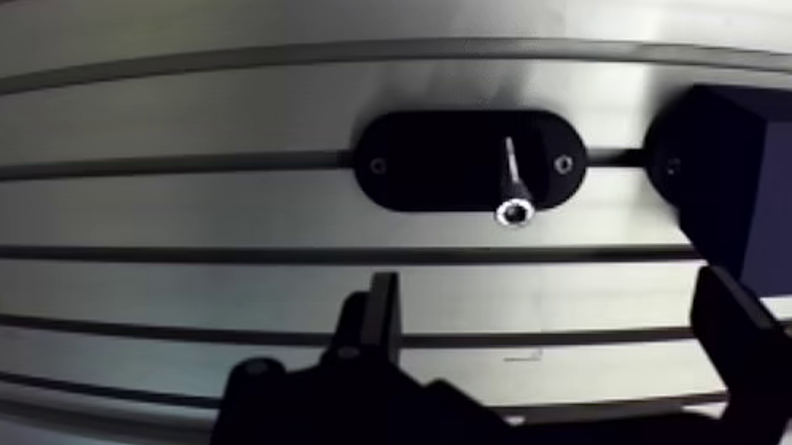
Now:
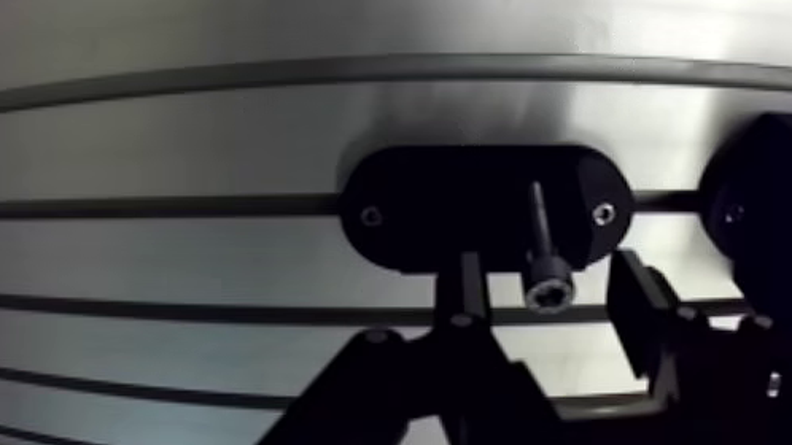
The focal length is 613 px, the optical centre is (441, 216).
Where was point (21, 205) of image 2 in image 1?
[76, 167]
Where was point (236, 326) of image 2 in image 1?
[260, 268]
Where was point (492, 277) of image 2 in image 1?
[475, 215]
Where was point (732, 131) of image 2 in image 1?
[669, 99]
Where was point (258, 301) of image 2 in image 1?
[281, 244]
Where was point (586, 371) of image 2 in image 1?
[558, 308]
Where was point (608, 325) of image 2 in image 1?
[574, 267]
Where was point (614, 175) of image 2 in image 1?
[571, 134]
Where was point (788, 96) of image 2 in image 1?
[715, 70]
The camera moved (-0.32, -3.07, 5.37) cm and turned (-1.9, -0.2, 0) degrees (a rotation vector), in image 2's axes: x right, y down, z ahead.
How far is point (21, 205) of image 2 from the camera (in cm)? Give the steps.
In image 1: (76, 167)
Lens distortion: too large to triangulate
Depth by eye ≈ 23.2 cm
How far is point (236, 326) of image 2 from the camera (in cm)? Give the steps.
In image 1: (260, 268)
Lens distortion: too large to triangulate
Depth by eye ≈ 24.8 cm
